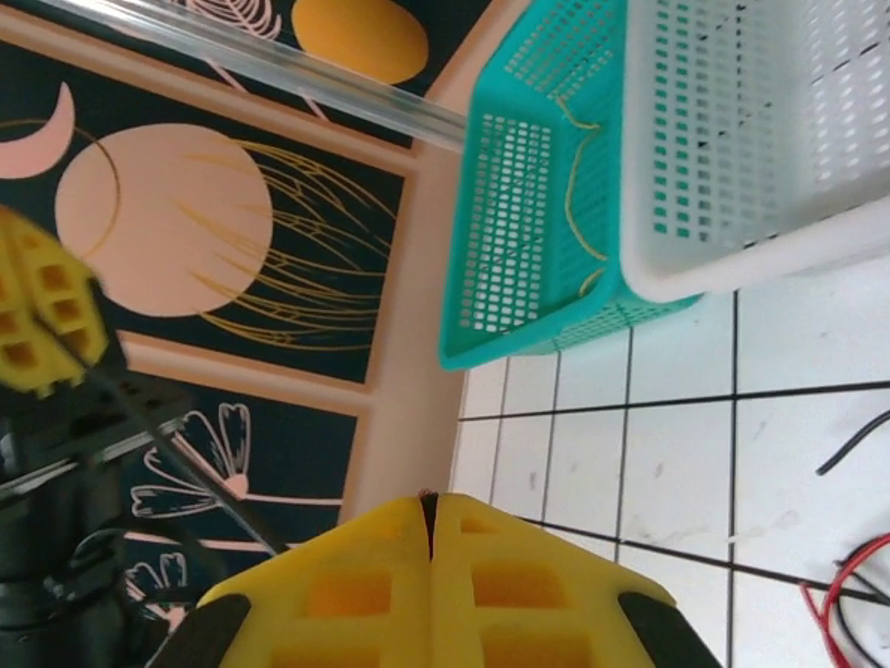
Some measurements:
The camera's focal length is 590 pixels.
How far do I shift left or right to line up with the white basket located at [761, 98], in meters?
right 0.220 meters
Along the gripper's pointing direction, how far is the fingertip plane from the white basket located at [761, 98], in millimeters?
approximately 334 millimeters
